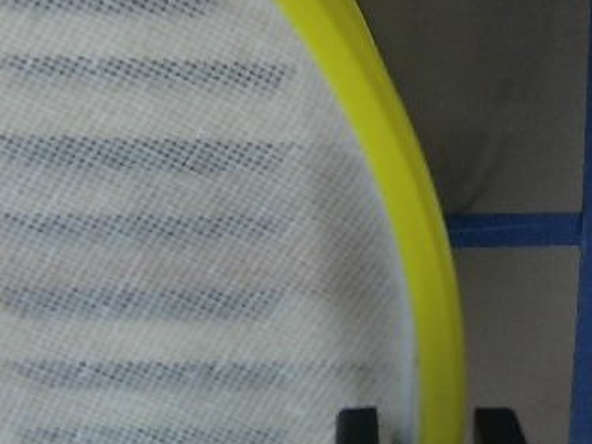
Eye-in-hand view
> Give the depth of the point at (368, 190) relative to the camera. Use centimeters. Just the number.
15.8
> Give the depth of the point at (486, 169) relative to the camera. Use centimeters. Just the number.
24.0
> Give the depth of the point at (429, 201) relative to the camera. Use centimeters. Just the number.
13.6
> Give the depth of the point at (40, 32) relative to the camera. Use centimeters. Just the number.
16.7
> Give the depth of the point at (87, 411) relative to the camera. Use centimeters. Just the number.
19.3
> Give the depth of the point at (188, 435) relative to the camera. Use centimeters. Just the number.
19.0
